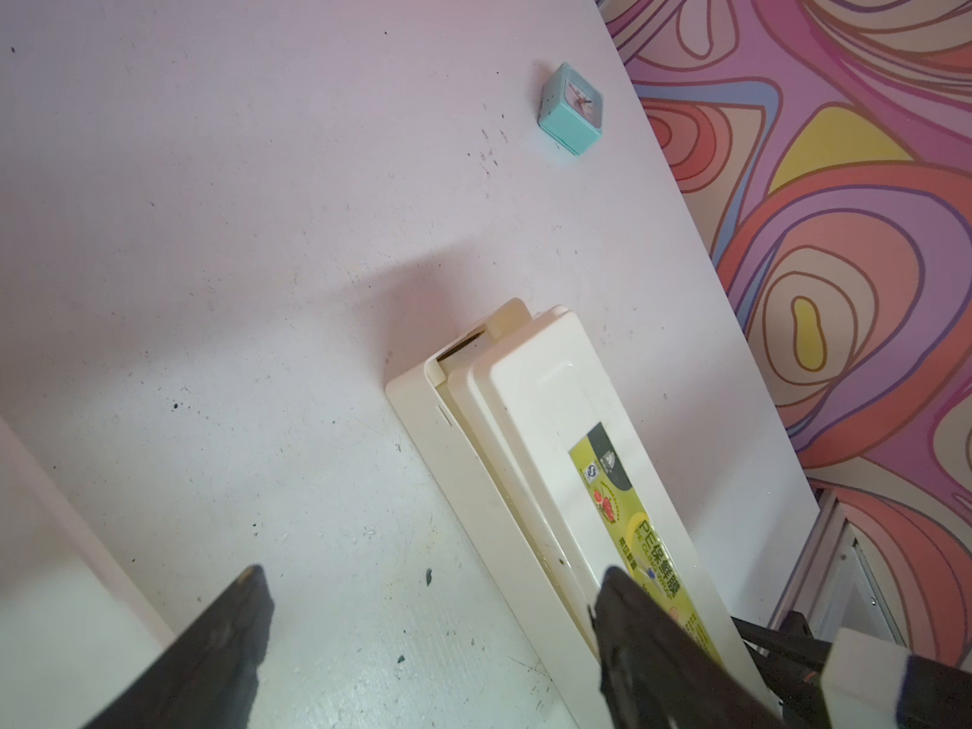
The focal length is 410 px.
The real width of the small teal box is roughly 76 mm.
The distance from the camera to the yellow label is 229 mm.
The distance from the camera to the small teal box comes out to 399 mm.
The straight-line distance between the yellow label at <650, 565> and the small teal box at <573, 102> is 384 mm.
